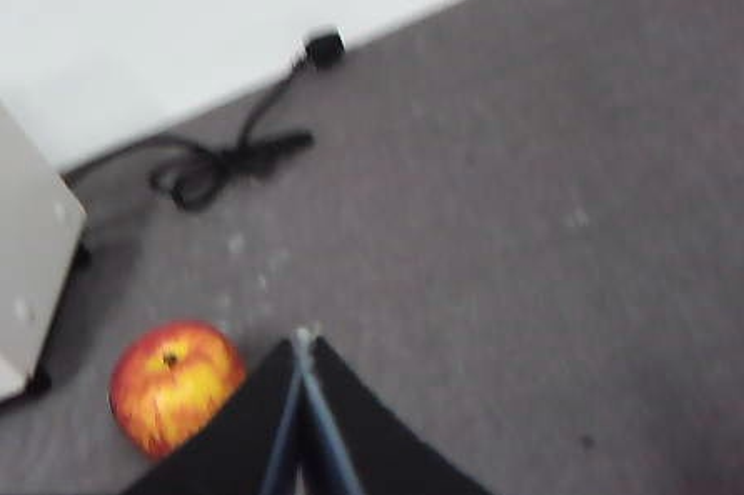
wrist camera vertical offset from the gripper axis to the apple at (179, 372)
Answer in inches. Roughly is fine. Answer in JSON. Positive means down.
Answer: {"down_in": 6}
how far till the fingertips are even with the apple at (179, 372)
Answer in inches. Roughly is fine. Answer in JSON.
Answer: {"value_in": 8}
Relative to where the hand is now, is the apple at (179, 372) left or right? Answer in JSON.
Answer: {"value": "left"}
